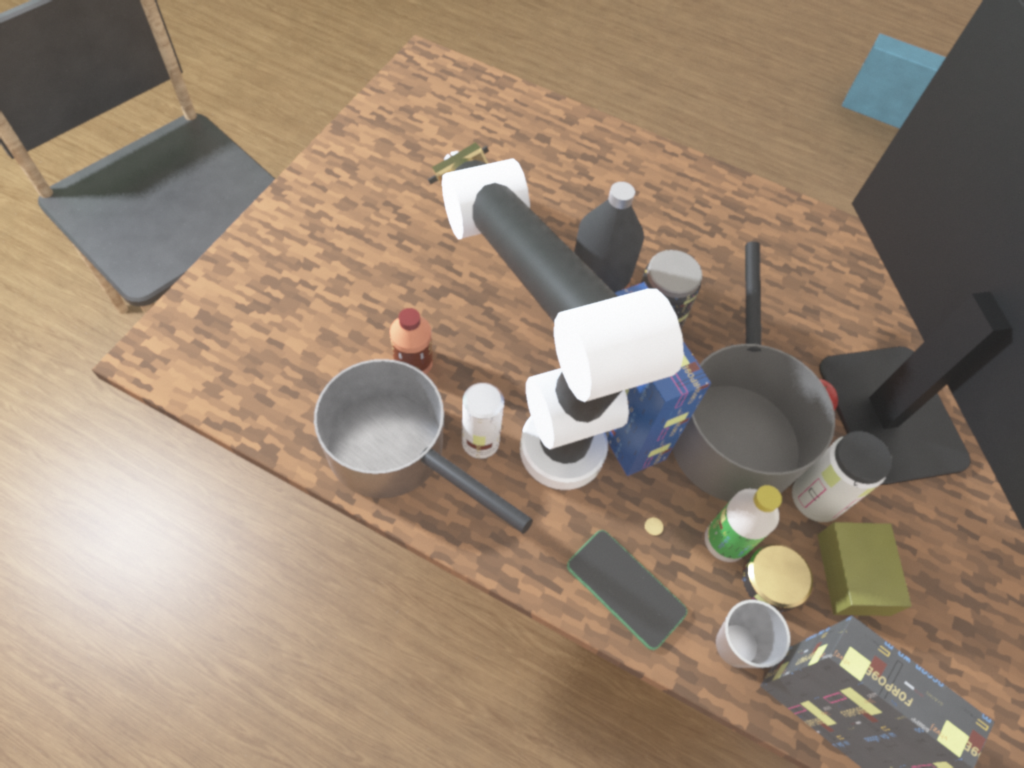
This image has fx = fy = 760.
Q: What distance is there between the jar located at (842,476) and the surface at (26,300)?
(A) 586 cm (B) 355 cm (C) 215 cm (D) 969 cm
A: C
Q: What distance is there between the surface at (701,718) and the monitor located at (951,266)?
(A) 170 cm (B) 78 cm (C) 53 cm (D) 115 cm
A: D
Q: What distance is there between the surface at (988,22) and the pot located at (754,412)?
(A) 312 cm (B) 57 cm (C) 100 cm (D) 177 cm
A: B
Q: What distance is there between the cup located at (753,636) and the surface at (829,496)?
(A) 6 cm (B) 40 cm (C) 21 cm (D) 11 cm
A: C
Q: What distance is there between the surface at (1,602) and the surface at (613,673)?
(A) 324 cm (B) 140 cm (C) 213 cm
A: B
Q: The monitor located at (951,266): more than 40 cm from the lens or not?
(A) No (B) Yes
A: B
Q: How much farther than the jar located at (842,476) is the pot located at (754,412) from the camera?
(A) 41 cm (B) 9 cm (C) 4 cm (D) 19 cm
A: D
Q: quick q: the cup located at (753,636) under 71 cm from the cam?
(A) Yes (B) No
A: B
